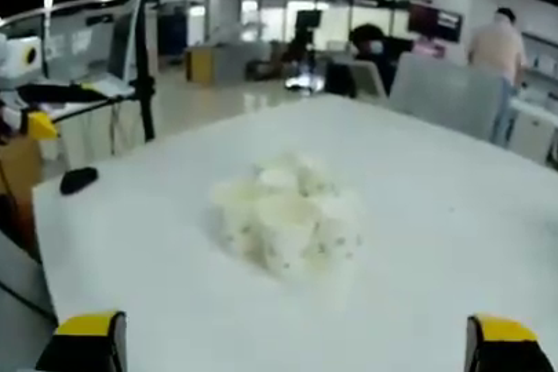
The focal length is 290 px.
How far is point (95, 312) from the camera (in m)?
0.268
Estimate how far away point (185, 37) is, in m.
5.347
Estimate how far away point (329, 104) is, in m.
1.143
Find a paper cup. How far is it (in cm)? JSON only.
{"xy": [288, 218], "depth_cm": 32.1}
